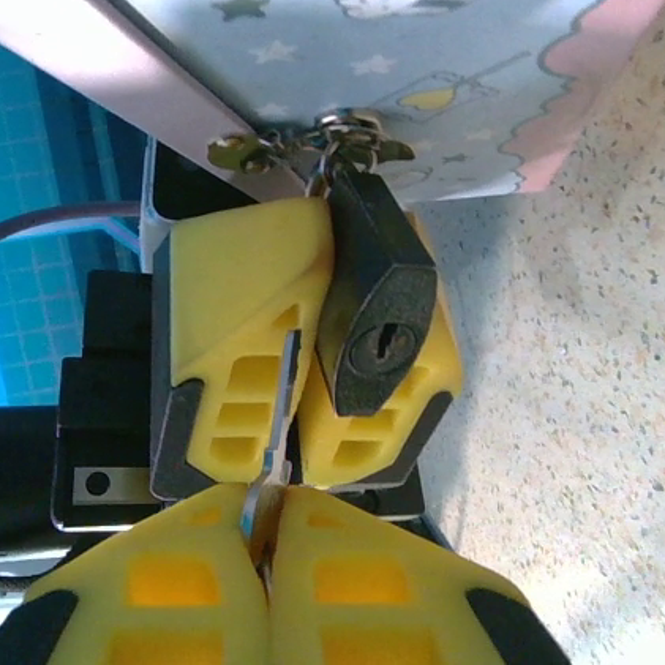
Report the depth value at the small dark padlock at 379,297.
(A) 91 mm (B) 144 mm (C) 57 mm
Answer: A
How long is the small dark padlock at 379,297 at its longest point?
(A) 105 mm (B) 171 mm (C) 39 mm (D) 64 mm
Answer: C
